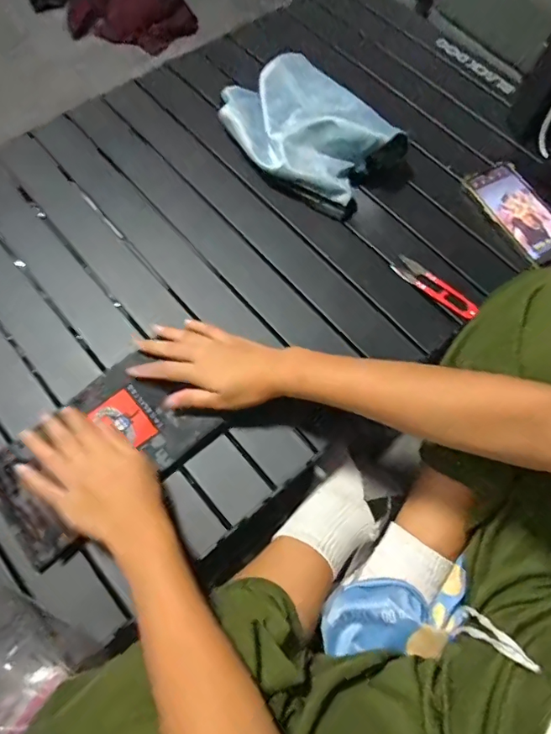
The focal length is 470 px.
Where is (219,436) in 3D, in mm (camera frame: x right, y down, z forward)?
(-59, 73, 499)

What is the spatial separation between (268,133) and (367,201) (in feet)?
0.526

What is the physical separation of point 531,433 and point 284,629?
0.806 feet

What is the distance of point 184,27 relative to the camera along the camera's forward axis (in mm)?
1402

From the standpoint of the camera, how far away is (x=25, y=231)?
589 millimetres

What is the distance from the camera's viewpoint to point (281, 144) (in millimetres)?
604

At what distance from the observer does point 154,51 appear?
4.651 feet

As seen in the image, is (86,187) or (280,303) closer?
(280,303)

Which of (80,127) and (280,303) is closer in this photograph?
(280,303)

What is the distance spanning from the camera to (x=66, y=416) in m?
0.463

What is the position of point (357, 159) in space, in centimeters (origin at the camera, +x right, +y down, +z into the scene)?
(10.7, -26.9, 61.5)

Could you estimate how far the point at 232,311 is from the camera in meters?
0.557

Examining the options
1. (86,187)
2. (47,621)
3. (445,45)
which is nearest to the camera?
(47,621)

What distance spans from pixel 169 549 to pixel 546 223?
602mm

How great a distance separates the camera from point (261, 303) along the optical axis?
0.563 metres

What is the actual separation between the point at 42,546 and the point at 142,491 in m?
0.113

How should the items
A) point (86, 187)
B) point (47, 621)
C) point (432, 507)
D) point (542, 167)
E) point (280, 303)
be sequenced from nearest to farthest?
1. point (47, 621)
2. point (432, 507)
3. point (280, 303)
4. point (86, 187)
5. point (542, 167)

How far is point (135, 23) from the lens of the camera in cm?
136.6

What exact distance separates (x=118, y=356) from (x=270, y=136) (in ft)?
1.147

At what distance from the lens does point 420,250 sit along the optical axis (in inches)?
23.79

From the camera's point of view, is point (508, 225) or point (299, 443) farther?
point (508, 225)

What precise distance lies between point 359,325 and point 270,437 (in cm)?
17.3

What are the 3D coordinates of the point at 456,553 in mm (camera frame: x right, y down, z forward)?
(187, 192, 487)
